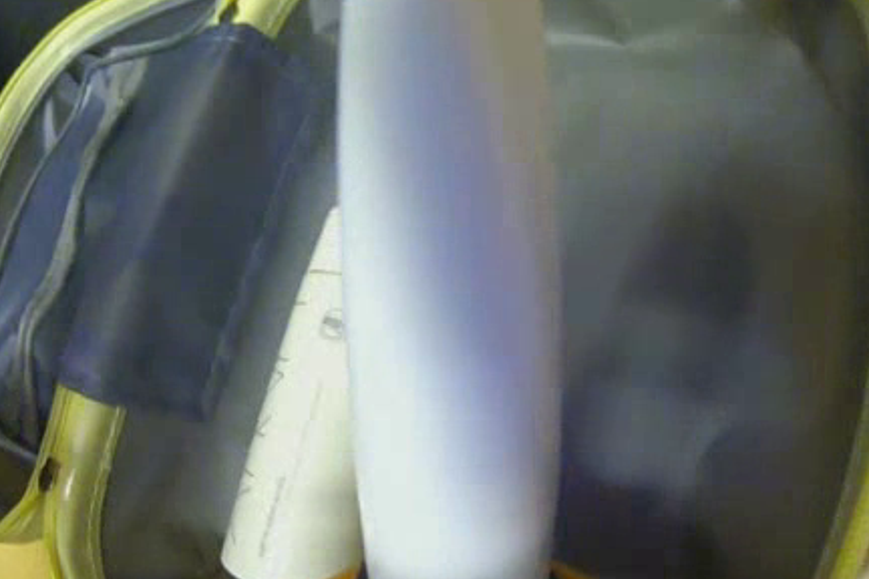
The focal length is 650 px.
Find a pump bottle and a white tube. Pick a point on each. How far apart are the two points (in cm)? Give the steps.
Pump bottle: pixel (294, 435), depth ~ 17.8 cm
White tube: pixel (449, 258), depth ~ 8.7 cm
Difference in the image plane ~ 6.7 cm
Depth difference = 17.8 - 8.7 = 9.1 cm
Straight-line distance = sqrt(difference in the image plane**2 + depth difference**2) = sqrt(6.7**2 + 9.1**2) = 11.3 cm
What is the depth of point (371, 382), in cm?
9.5
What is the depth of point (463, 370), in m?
0.09
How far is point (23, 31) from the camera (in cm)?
60.9
